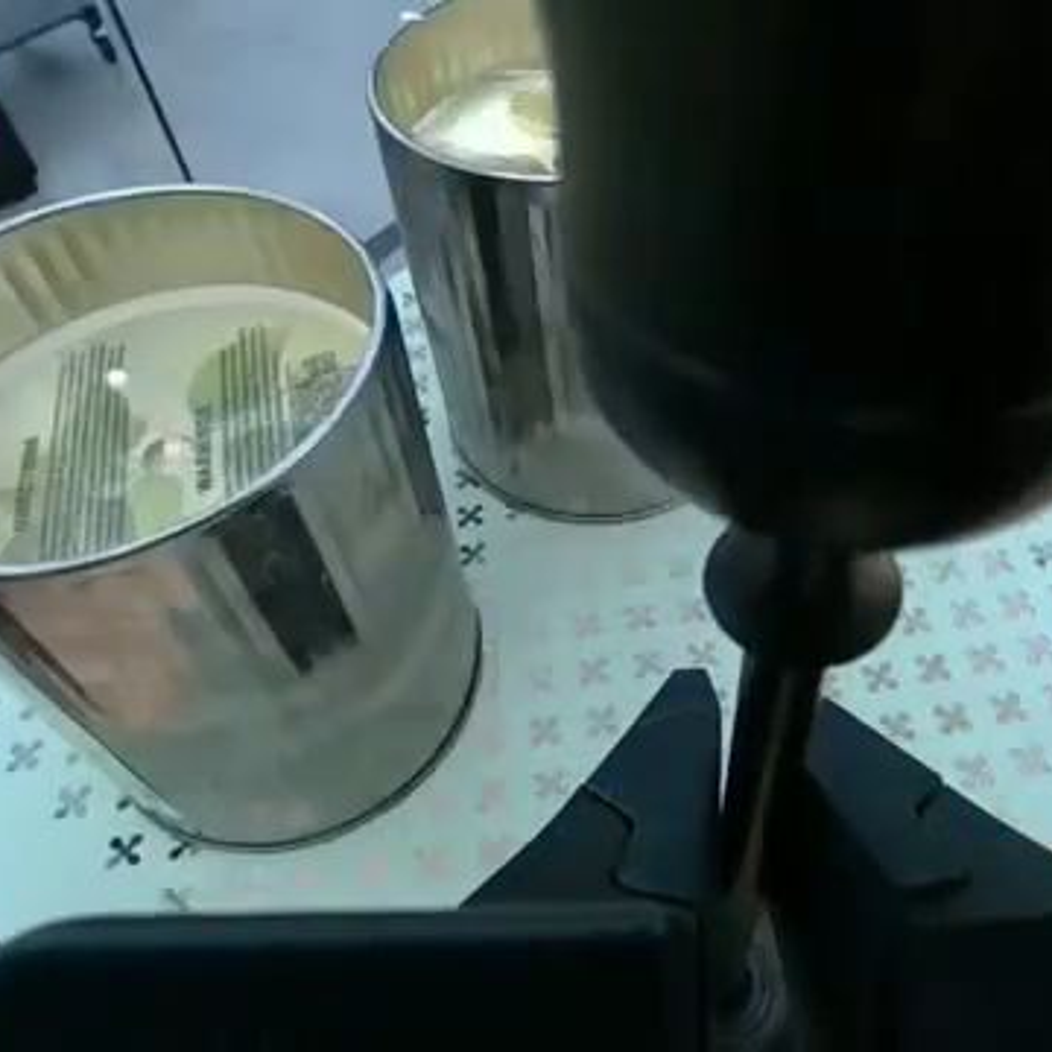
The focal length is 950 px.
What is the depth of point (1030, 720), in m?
0.182
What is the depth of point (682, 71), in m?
0.044
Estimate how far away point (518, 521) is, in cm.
21.5
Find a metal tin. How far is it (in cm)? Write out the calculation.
Position in the image: (249, 644)
Edge pixels: (23, 676), (375, 277)
Size in the image = √((375 − 23)² + (676 − 277)²) = 532 px
True size ≈ 6.9 cm
Distance = focal length × true size / size in the image = 950 × 6.9 / 532 = 12.3 cm
